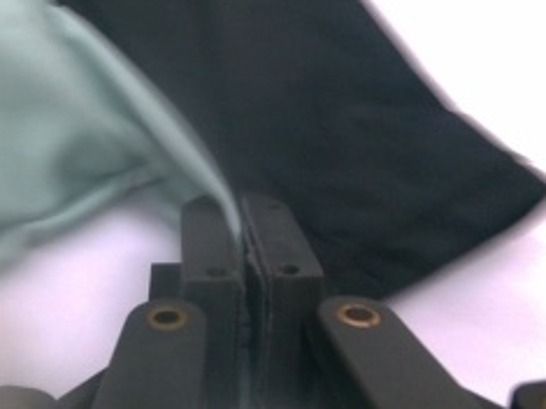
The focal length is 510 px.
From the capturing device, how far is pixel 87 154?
0.10m

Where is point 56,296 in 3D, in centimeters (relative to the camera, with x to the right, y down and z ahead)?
(-3.9, 1.7, 8.6)

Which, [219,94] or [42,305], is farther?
[219,94]

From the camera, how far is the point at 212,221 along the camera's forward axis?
0.09 metres

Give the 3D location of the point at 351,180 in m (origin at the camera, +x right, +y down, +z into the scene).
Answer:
(0.018, -0.006, 0.125)

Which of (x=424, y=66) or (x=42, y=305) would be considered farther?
(x=424, y=66)

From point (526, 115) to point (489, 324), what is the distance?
0.07 metres

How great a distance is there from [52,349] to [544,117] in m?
0.15

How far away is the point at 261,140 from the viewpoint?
12.4 centimetres

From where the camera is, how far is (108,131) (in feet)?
0.32

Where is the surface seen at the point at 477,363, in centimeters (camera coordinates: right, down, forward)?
(4.5, 3.6, 12.4)

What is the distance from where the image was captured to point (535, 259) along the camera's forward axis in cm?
13.9

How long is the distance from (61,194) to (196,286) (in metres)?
0.04

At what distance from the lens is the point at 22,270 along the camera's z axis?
86mm

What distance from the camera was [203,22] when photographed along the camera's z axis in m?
0.13

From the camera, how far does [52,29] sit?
92 millimetres

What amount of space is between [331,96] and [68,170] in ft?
0.24

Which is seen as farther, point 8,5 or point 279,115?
point 279,115

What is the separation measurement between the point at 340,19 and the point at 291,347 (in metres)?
0.11

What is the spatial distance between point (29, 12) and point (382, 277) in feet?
0.29

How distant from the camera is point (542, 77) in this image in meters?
0.17

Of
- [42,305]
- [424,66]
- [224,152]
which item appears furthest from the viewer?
[424,66]

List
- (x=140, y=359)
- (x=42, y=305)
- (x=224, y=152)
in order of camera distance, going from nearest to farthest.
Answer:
(x=140, y=359) → (x=42, y=305) → (x=224, y=152)
